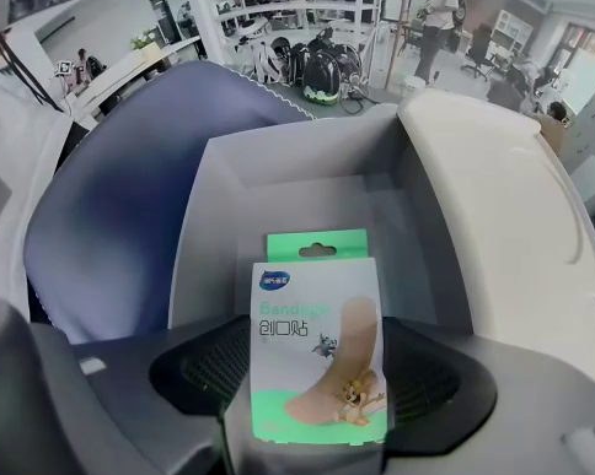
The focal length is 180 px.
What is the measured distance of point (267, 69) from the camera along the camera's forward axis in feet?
4.631

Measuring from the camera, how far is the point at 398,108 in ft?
0.537

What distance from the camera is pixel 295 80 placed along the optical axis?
141.6 cm

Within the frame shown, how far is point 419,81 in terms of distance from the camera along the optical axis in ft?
4.010

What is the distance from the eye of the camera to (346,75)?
1.137 m

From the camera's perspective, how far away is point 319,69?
1.045 metres

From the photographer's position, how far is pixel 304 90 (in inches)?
49.85

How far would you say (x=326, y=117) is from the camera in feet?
4.100

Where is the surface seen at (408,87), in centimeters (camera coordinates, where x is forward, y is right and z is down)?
(125.1, 102.5, -143.0)

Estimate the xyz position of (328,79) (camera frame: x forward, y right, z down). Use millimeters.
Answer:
(1073, 202, -1158)

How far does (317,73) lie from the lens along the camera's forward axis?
1068 millimetres

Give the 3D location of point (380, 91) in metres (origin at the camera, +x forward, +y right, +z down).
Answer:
(1.346, 0.756, -1.390)
